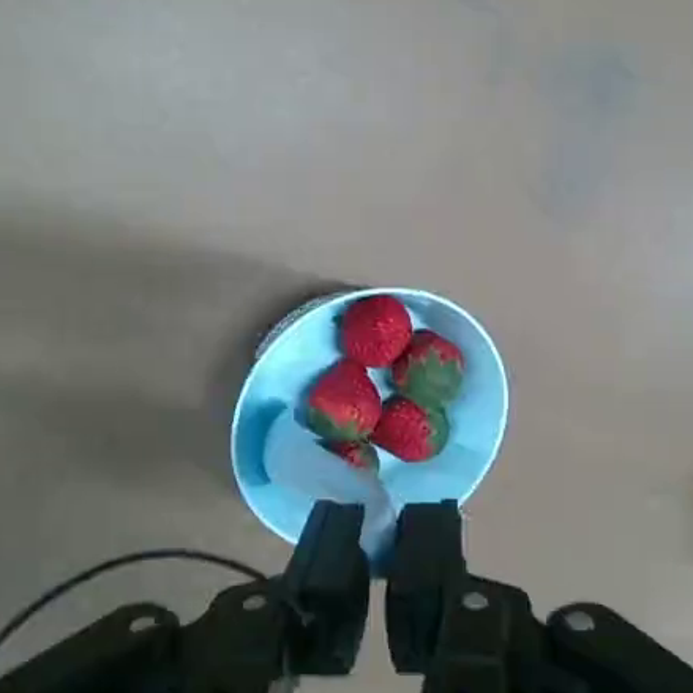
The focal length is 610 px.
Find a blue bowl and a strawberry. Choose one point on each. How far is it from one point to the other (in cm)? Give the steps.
Blue bowl: pixel (299, 348), depth ≈ 26.4 cm
Strawberry: pixel (376, 329), depth ≈ 25.1 cm
Offset across the image ≈ 3.5 cm
Depth offset = 26.4 - 25.1 = 1.3 cm
Straight-line distance = √(offset across the image² + depth offset²) = √(3.5² + 1.3²) = 3.7 cm
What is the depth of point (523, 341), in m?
0.329
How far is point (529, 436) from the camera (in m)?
0.350
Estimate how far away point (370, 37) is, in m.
0.251
